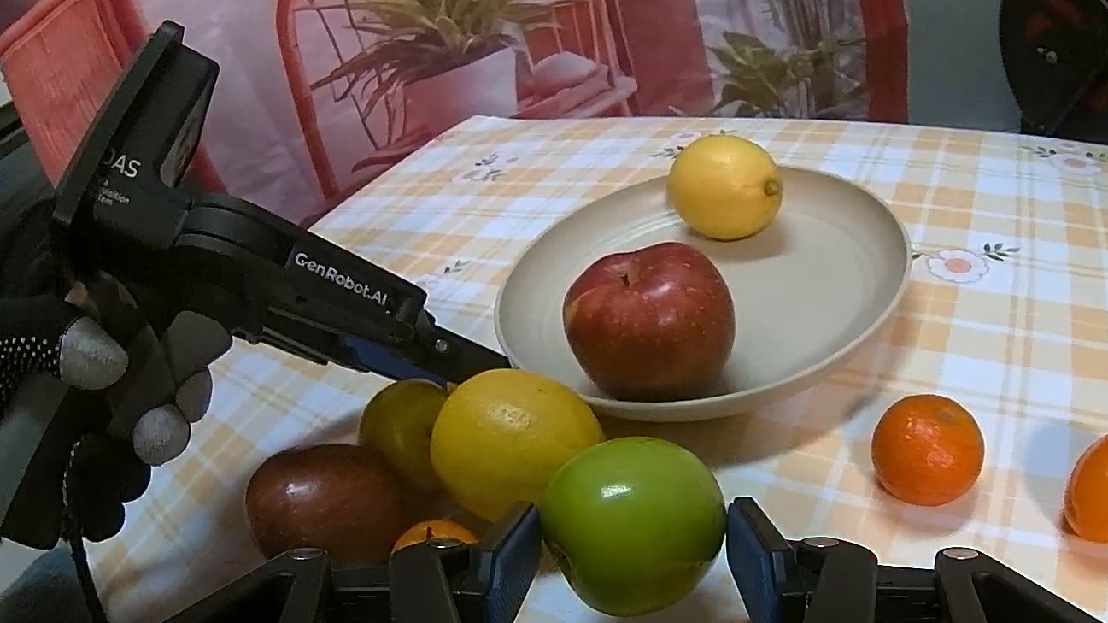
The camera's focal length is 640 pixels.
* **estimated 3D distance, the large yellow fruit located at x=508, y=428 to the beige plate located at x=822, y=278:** 17.1 cm
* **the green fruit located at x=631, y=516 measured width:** 4.0 cm
